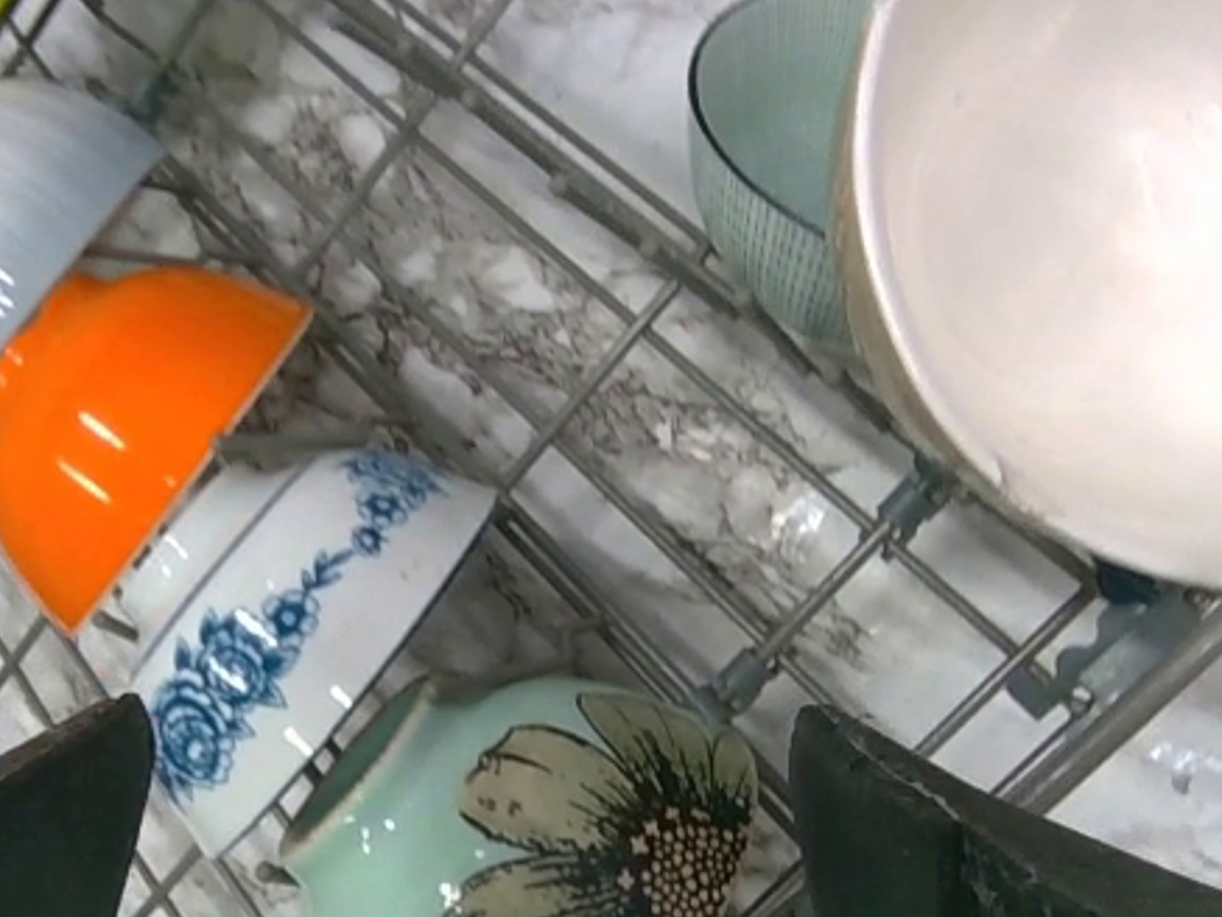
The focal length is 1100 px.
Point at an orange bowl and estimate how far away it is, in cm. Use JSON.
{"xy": [110, 398], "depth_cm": 27.2}
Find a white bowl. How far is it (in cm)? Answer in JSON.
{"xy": [289, 580], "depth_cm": 23.8}
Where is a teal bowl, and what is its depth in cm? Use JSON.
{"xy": [773, 62], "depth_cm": 26.3}
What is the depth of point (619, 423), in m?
0.346
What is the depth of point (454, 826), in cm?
21.0
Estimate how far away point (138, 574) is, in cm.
26.1
